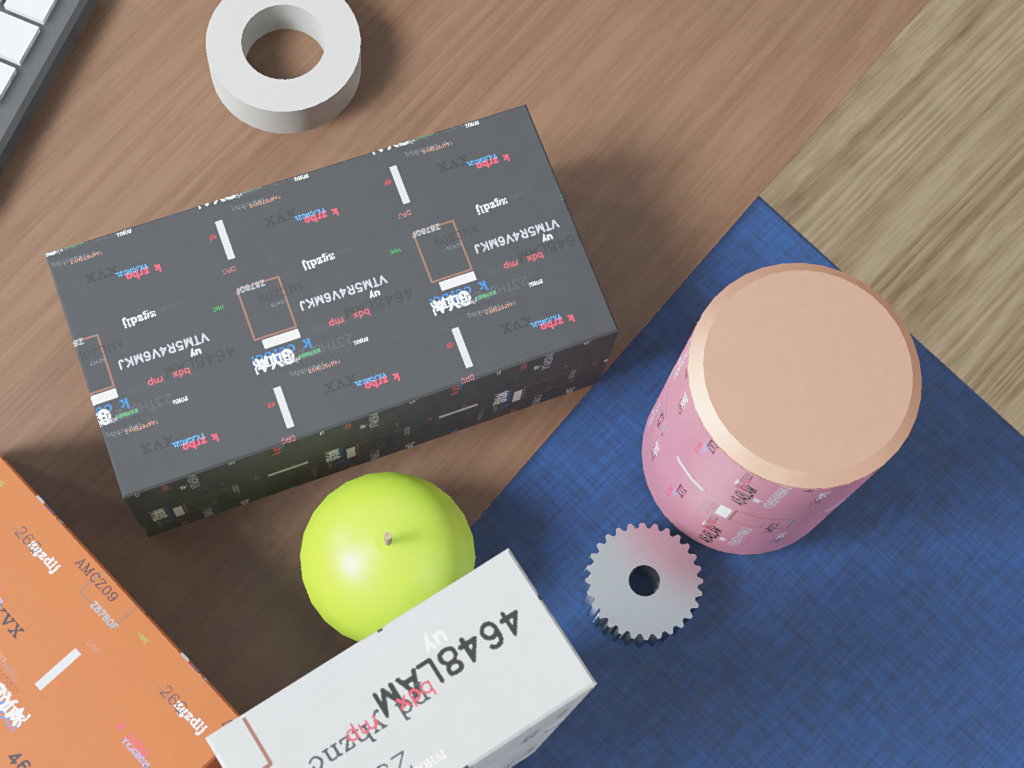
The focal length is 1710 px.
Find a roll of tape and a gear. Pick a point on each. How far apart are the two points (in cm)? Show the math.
Roll of tape: pixel (288, 96), depth ≈ 64.2 cm
Gear: pixel (648, 562), depth ≈ 60.2 cm
Offset in the image plane ≈ 21.7 cm
Depth offset = 64.2 - 60.2 = 4.0 cm
Total distance = √(offset in the image plane² + depth offset²) = √(21.7² + 4.0²) = 22.1 cm
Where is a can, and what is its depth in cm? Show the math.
Location: (780, 407)
Edges: (695, 328), (855, 488)
Size in the image = √((855 - 695)² + (488 - 328)²) = 226 px
Physical size ≈ 7.0 cm
Depth = focal length × physical size / size in the image = 1710 × 7.0 / 226 = 53.0 cm
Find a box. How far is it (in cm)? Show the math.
Location: (332, 318)
Edges: (91, 397), (579, 234)
Size in the image = √((579 - 91)² + (397 - 234)²) = 515 px
Physical size ≈ 17.3 cm
Depth = focal length × physical size / size in the image = 1710 × 17.3 / 515 = 57.4 cm
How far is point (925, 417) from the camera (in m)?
0.64
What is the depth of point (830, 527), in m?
0.63
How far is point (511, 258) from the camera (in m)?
0.58
